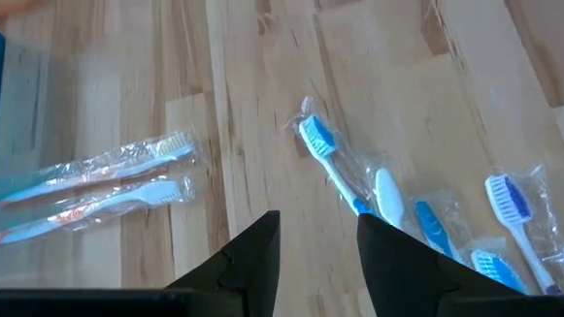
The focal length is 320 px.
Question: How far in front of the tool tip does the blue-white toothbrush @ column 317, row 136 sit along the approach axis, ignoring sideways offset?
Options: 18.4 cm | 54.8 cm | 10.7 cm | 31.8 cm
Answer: 10.7 cm

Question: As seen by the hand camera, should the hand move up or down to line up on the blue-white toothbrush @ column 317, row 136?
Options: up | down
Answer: up

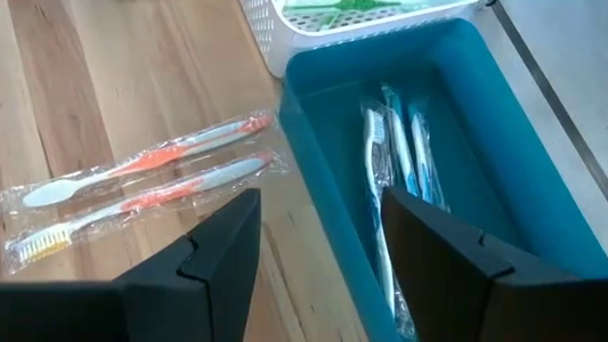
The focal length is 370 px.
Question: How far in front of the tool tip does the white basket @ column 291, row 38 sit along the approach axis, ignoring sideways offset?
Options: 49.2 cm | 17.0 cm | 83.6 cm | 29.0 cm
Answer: 17.0 cm

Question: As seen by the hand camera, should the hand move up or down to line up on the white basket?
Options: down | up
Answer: up

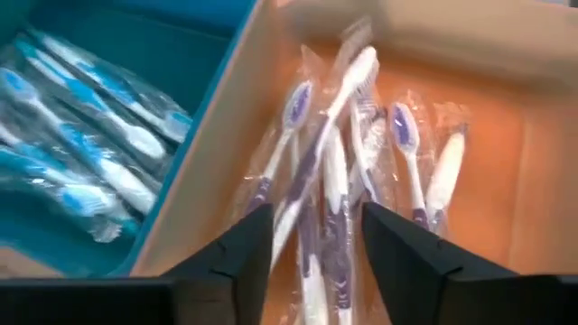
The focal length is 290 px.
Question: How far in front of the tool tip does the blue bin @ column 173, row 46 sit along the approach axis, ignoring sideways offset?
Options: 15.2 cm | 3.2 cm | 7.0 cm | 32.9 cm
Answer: 15.2 cm

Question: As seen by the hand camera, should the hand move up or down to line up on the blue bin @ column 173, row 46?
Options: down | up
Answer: up

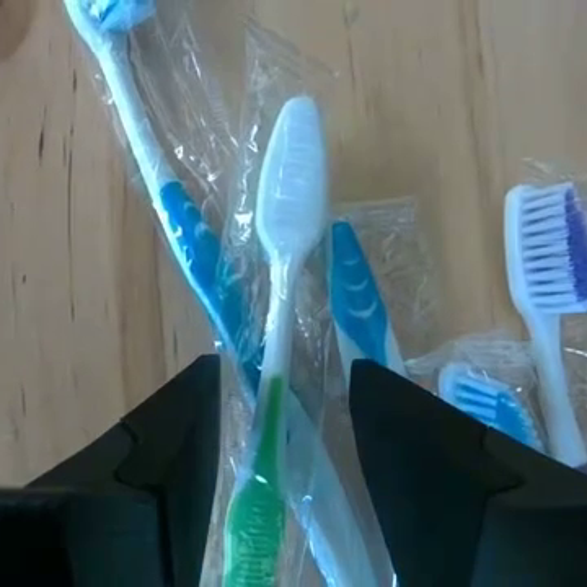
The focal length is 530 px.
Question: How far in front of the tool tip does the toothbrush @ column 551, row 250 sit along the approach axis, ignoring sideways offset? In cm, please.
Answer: 1.9 cm

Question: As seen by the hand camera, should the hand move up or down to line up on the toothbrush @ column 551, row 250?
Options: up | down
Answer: up

